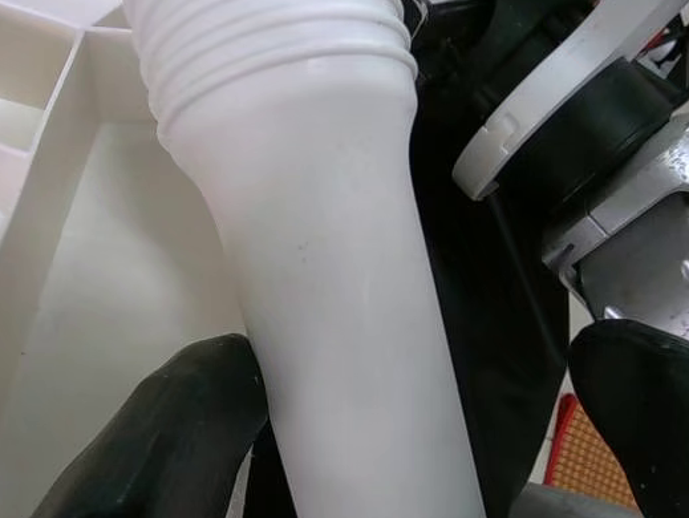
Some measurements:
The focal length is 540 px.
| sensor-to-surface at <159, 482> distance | 6.1 cm |
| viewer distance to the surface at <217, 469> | 7.6 cm |
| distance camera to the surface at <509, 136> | 13.4 cm |
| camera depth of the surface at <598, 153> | 12.9 cm |
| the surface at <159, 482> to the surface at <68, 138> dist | 10.5 cm |
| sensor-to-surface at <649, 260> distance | 12.9 cm |
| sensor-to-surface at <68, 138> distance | 13.7 cm |
